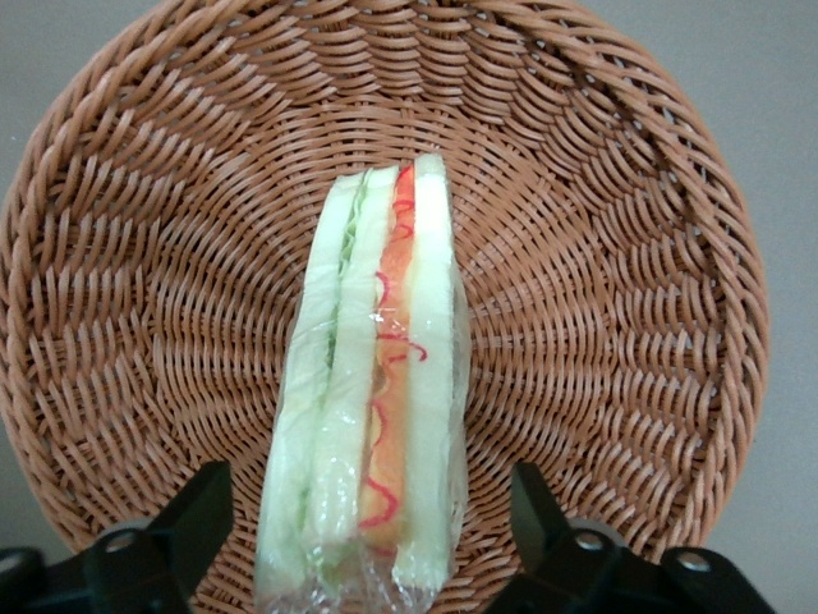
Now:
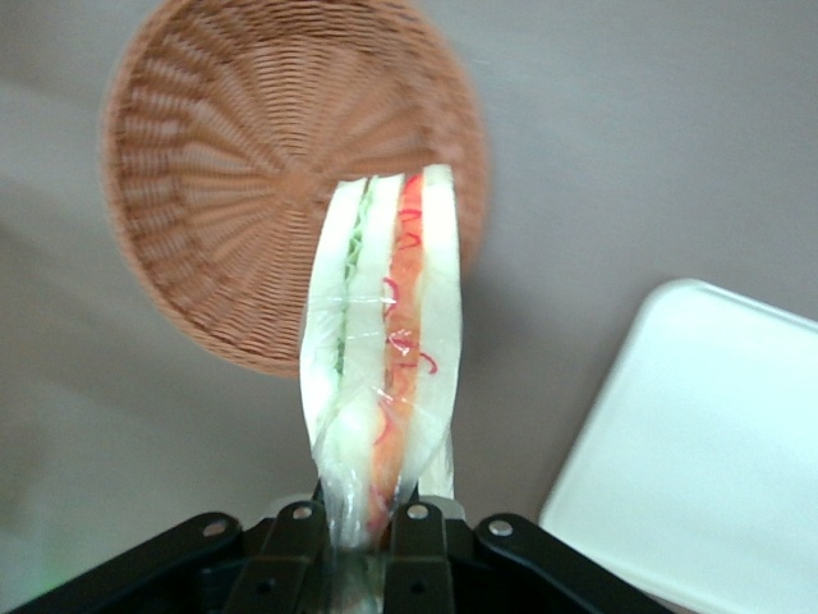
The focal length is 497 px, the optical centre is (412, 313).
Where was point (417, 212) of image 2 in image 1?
moved
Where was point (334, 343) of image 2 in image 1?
moved
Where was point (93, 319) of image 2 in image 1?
out of view
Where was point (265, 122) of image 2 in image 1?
hidden
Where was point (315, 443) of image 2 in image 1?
moved
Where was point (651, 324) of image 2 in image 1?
out of view
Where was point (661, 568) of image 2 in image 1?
out of view
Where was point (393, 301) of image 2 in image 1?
moved
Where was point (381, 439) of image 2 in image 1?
moved
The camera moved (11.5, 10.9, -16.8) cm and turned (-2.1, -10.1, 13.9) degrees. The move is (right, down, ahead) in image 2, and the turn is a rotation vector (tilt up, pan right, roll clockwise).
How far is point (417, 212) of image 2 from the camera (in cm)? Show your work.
Match in image 1: it moved, so can't triangulate
Depth by eye ≈ 19.0 cm
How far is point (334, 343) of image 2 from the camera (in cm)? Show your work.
Match in image 1: it moved, so can't triangulate
Depth by eye ≈ 16.2 cm
